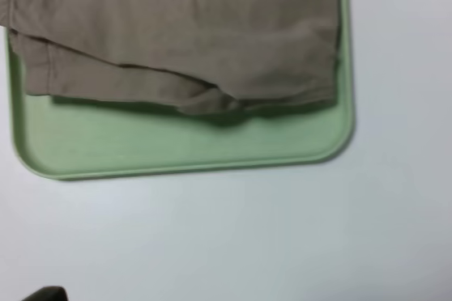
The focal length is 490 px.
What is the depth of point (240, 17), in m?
0.361
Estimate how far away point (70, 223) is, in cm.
39.2
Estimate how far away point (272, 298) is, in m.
0.387
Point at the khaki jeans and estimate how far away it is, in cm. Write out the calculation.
Pixel: (178, 49)
Edge pixels: (20, 57), (335, 57)
Apparent size = 335 - 20 = 315 px
Real size ≈ 24.4 cm
Distance = focal length × real size / apparent size = 490 × 24.4 / 315 = 38.0 cm
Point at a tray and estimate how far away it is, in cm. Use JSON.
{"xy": [178, 150], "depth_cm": 38.8}
